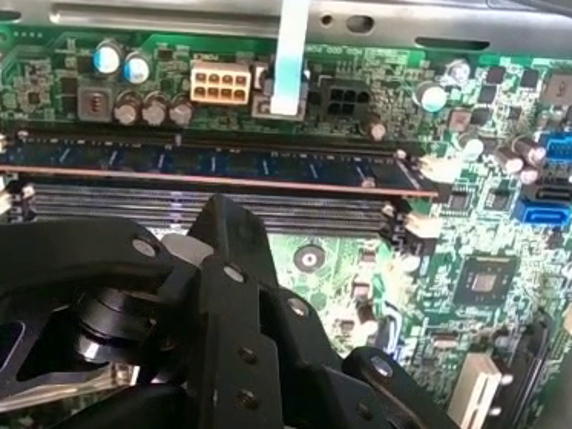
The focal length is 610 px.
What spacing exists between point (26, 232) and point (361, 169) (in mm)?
122

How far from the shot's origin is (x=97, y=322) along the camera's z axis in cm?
10.2

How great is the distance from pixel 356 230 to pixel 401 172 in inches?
1.39

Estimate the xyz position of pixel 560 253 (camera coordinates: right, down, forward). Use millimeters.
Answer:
(105, 16, 249)

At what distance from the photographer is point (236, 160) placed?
0.191m

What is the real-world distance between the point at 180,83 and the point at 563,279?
0.170m

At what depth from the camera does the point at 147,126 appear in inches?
7.75

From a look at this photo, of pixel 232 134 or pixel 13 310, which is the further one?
pixel 232 134

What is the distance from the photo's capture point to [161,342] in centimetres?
10.9

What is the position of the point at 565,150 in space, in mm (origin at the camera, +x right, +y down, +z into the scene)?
(96, -22, 225)

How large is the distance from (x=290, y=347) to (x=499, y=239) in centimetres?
15.6

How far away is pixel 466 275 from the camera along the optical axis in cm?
24.7

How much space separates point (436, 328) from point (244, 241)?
143 mm

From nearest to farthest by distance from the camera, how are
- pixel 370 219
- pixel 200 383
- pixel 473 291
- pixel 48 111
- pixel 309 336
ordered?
pixel 200 383 → pixel 309 336 → pixel 48 111 → pixel 370 219 → pixel 473 291

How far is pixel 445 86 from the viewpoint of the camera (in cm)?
21.2

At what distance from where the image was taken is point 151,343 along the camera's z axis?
0.109m

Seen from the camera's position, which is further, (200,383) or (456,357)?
(456,357)

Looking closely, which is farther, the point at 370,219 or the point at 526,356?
the point at 526,356

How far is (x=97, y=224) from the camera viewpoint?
0.108m

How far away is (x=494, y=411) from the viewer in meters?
0.268

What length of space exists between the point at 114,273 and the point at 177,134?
10.6 centimetres

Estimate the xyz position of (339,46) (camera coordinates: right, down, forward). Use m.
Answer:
(0.017, -0.054, 0.202)

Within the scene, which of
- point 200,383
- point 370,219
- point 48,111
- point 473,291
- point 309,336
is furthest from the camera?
point 473,291
